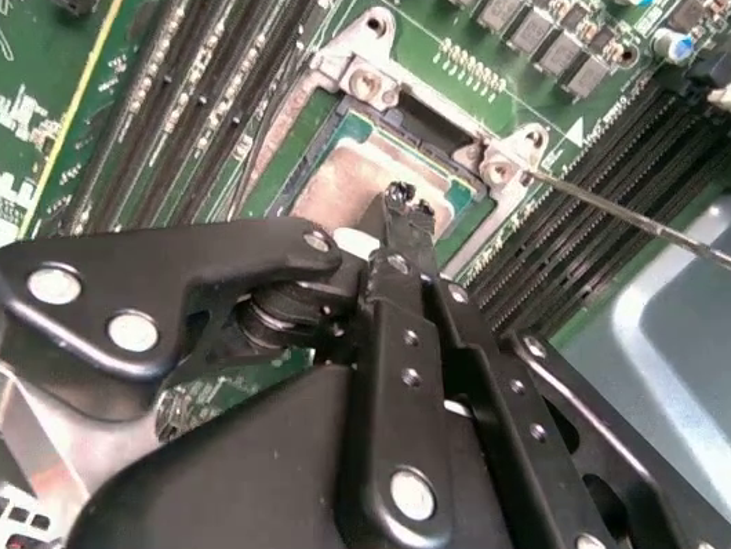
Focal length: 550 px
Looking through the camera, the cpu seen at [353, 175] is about 15.5 cm away.
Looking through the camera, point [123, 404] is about 6.6 cm away.
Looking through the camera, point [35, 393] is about 6.5 cm away.
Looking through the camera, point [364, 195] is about 15.9 cm away.
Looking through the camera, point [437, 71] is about 14.8 cm away.
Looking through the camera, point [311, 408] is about 7.7 cm away.
